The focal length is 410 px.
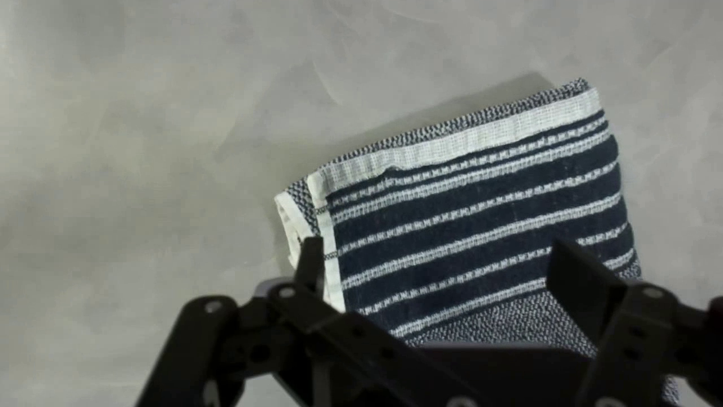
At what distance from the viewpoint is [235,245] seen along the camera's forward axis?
0.25 metres

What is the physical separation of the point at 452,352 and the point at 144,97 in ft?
0.72

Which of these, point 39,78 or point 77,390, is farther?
point 77,390

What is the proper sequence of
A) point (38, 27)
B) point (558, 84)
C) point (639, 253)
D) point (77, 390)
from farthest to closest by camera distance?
point (639, 253)
point (558, 84)
point (77, 390)
point (38, 27)

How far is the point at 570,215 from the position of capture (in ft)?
0.81

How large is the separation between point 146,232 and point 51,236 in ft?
0.16

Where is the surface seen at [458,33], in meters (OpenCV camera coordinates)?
(0.063, -0.112, 0.267)

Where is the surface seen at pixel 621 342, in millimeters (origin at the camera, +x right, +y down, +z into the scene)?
(55, 29, 88)

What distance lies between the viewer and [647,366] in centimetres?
8.1

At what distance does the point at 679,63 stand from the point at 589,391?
332 mm

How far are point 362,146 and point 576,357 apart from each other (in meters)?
0.19

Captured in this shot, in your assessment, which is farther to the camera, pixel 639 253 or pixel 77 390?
pixel 639 253

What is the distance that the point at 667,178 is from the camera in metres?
0.31

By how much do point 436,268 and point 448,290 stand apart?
1.5 centimetres

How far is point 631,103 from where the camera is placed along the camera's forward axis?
0.30m

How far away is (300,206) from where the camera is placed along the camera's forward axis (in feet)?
0.75

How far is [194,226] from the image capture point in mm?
247

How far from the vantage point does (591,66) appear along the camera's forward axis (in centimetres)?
29.0

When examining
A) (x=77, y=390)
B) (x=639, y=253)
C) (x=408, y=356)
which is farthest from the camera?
(x=639, y=253)

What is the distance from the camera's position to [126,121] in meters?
0.23

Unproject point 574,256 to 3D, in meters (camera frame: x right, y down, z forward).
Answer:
(0.073, 0.017, 0.142)

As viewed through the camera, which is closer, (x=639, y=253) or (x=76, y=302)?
(x=76, y=302)

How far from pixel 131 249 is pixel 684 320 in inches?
10.06
